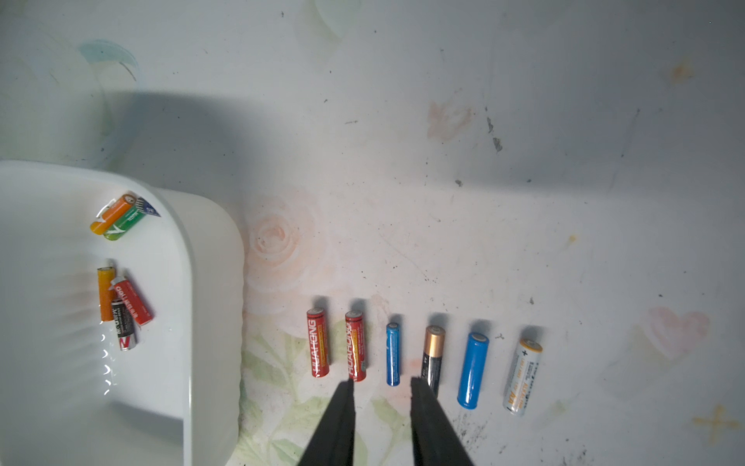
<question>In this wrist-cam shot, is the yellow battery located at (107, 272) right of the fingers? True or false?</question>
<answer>false</answer>
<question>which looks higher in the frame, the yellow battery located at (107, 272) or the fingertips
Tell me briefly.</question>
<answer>In the frame, the yellow battery located at (107, 272) appears higher than the fingertips.</answer>
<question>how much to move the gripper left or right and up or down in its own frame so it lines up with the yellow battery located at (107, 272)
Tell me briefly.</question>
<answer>Move 8.9 inches to the left and 1.4 inches down.</answer>
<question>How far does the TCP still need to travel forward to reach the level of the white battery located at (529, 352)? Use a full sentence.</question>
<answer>Depth-wise, along the approach, the white battery located at (529, 352) lies in front of the fingers by 2.5 inches.</answer>
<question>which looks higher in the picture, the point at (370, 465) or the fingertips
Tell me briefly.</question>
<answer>In the picture, the fingertips appear higher than the point at (370, 465).</answer>
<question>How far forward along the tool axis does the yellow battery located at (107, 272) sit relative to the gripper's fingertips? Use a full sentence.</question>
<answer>The approach depth from the fingertips to the yellow battery located at (107, 272) is about 4.8 inches.</answer>
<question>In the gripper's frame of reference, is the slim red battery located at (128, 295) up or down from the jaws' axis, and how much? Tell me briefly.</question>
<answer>You'd move 2.0 inches down.</answer>
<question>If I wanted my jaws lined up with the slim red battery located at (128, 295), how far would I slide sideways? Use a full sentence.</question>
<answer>Compared with the fingertips, the slim red battery located at (128, 295) sits off to the side by 8.2 inches to the left.</answer>
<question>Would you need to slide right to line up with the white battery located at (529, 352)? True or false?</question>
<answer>true</answer>
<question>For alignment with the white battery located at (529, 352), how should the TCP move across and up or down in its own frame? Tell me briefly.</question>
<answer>It's 4.0 inches to the right and 2.1 inches down.</answer>
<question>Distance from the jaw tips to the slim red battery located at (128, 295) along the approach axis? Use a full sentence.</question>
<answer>Measured along the approach axis, the fingertips are short of the slim red battery located at (128, 295) by 4.4 inches.</answer>
